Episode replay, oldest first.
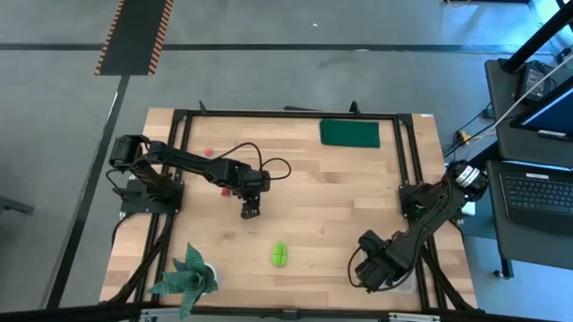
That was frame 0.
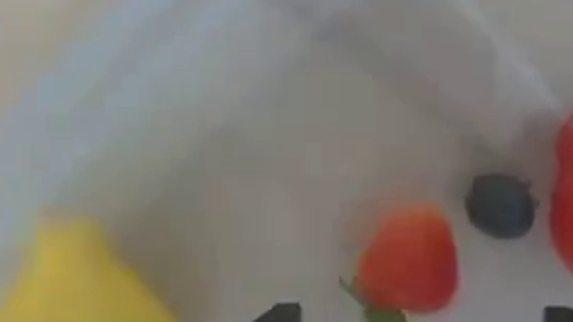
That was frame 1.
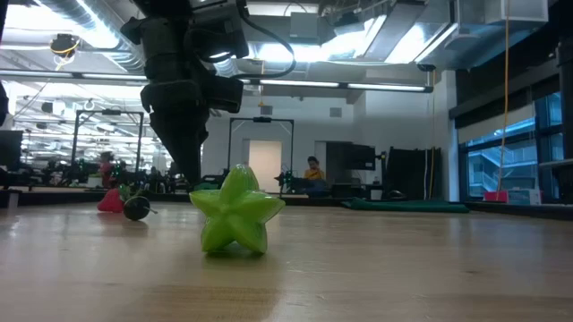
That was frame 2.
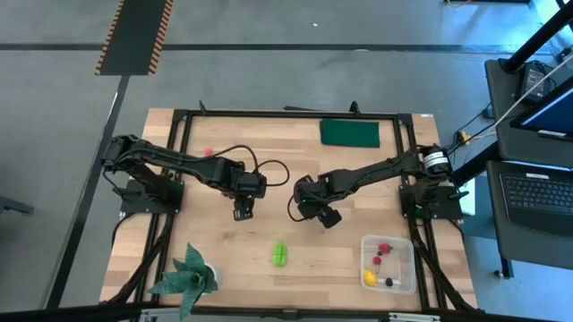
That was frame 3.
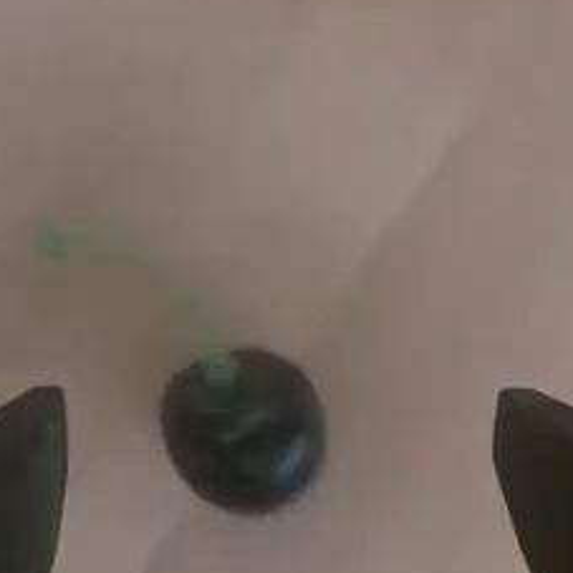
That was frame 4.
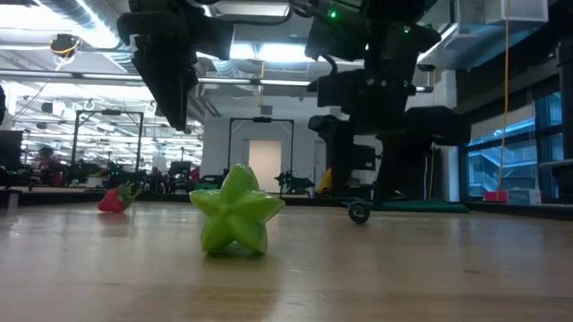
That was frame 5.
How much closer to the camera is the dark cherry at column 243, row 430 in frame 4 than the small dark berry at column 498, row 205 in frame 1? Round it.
2 cm
